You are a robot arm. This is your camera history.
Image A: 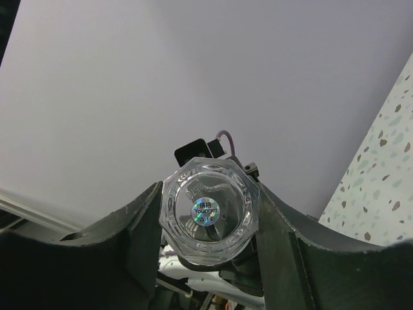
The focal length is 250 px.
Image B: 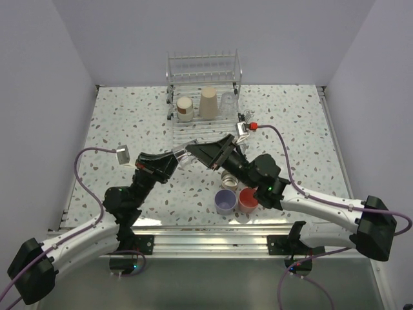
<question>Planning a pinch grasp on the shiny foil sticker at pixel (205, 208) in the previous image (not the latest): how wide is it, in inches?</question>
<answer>0.6 inches, roughly.</answer>
